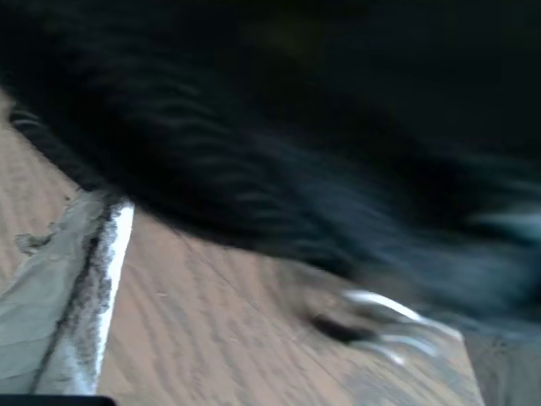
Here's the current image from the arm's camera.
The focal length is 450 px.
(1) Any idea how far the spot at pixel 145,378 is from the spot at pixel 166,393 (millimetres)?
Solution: 14 millimetres.
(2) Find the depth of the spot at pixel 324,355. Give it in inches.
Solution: 8.4 inches.
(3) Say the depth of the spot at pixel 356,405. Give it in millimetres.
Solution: 214 millimetres.
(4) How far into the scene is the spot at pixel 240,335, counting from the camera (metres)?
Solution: 0.224 metres.
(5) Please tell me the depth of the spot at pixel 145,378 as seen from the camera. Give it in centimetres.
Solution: 24.6 centimetres.
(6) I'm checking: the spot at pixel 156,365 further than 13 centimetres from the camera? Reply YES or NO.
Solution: YES.
